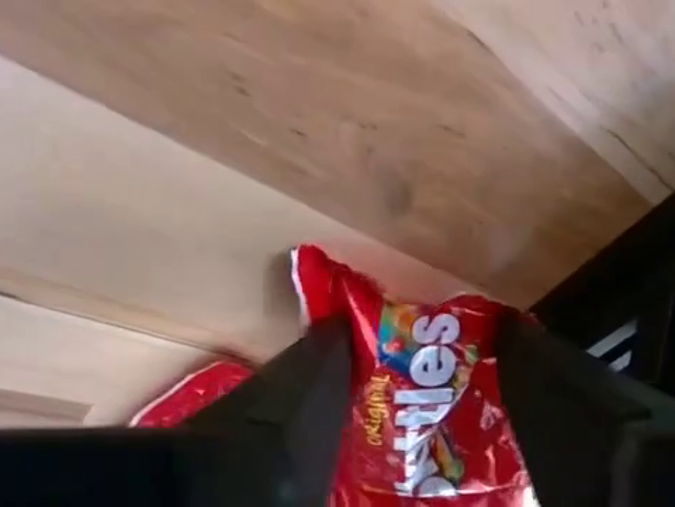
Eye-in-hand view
Q1. Tell me if the spot at pixel (498, 462) is nearer to the camera than 70 mm. Write 1 for yes and 0 for no.
A1. 0

Q2. Are the camera and the red packet at (416, 380) more than 200 mm apart? Write 1 for yes and 0 for no.
A2. 0

Q3. Estimate depth: the spot at pixel (78, 313). Answer in mm. A rough figure will do. Just the number.
A3. 111

Q4. How far are the spot at pixel (78, 313) and the spot at pixel (461, 445) from each other, in mm? A rough figure will do. Just the number.
A4. 96

Q5. What's the camera depth reading for the spot at pixel (463, 420), in mm? A rough figure will do. Just the number.
A5. 108

